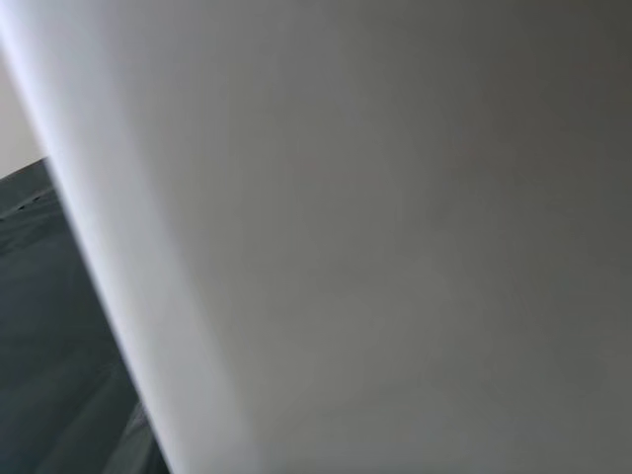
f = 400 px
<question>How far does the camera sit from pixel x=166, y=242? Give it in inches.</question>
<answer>I'd say 3.2 in.</answer>
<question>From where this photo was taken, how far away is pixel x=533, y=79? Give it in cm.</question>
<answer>6.7 cm.</answer>
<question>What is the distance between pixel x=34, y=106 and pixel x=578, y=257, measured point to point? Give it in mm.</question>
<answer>Somewhere around 111 mm.</answer>
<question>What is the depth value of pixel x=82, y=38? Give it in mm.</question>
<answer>It's roughly 79 mm from the lens.</answer>
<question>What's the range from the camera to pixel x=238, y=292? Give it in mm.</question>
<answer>Roughly 80 mm from the viewpoint.</answer>
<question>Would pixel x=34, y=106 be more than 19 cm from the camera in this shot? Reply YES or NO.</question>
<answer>NO.</answer>
